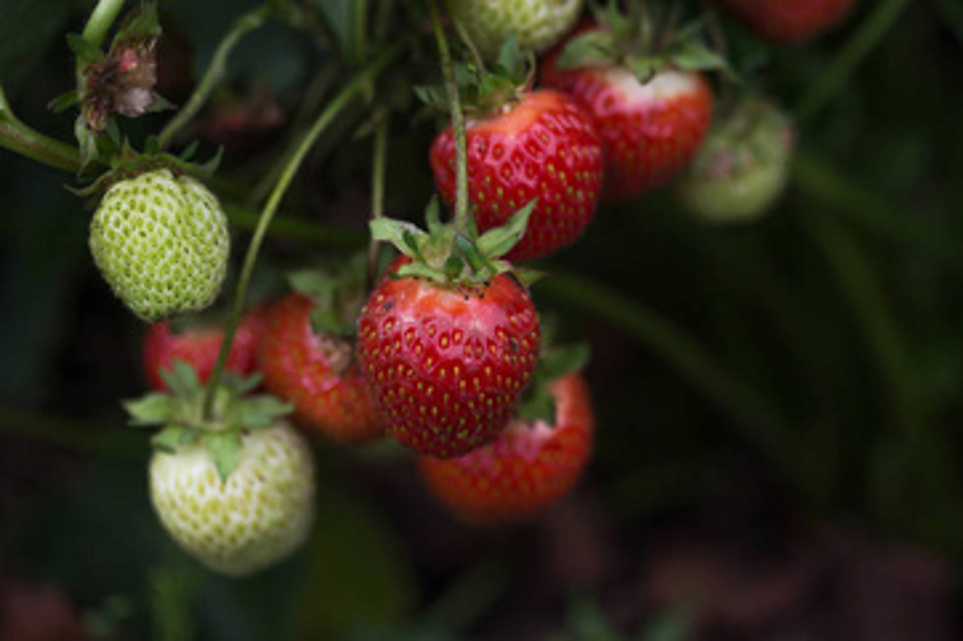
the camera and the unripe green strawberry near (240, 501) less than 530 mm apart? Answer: yes
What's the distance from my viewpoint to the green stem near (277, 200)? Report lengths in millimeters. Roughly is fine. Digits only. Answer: 339
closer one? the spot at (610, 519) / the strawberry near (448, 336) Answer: strawberry near (448, 336)
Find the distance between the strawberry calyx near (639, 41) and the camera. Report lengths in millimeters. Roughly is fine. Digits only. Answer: 366
